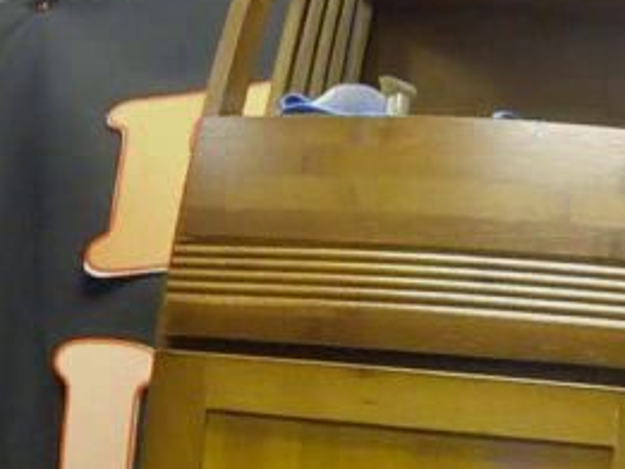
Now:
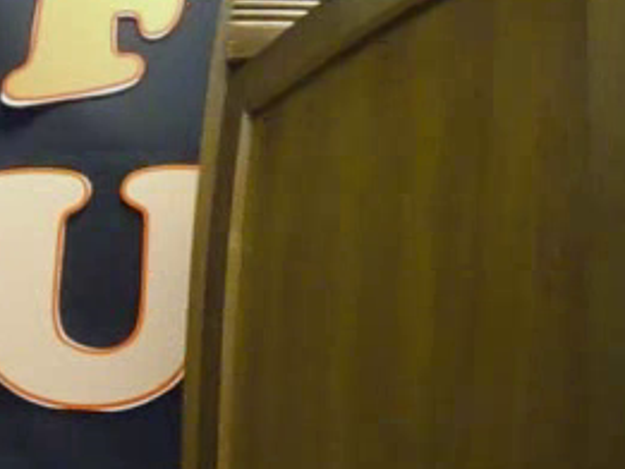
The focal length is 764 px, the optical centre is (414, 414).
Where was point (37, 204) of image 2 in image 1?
[113, 375]
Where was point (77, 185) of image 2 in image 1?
[156, 353]
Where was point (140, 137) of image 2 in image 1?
hidden
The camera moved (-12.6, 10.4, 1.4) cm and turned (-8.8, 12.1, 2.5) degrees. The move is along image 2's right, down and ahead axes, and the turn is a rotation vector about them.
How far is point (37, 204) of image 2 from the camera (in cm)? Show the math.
In image 1: (113, 375)
Lens distortion: too large to triangulate
Depth by eye ≈ 81.4 cm
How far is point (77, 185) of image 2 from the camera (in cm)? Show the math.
In image 1: (156, 353)
Lens distortion: too large to triangulate
Depth by eye ≈ 81.9 cm
